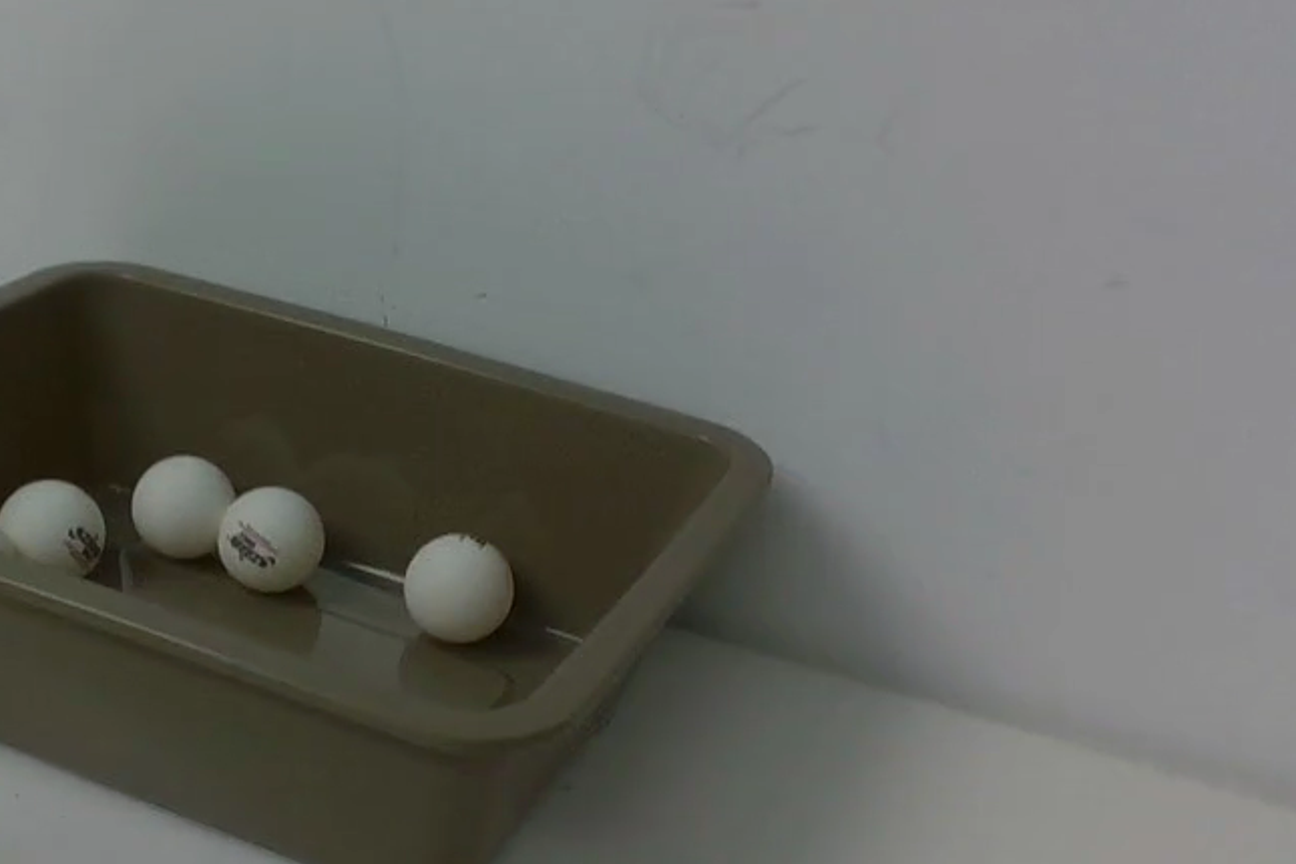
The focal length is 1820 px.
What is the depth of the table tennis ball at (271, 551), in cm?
68.2
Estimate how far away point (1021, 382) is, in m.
0.609
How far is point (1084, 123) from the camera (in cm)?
56.6
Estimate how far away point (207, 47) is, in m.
0.694
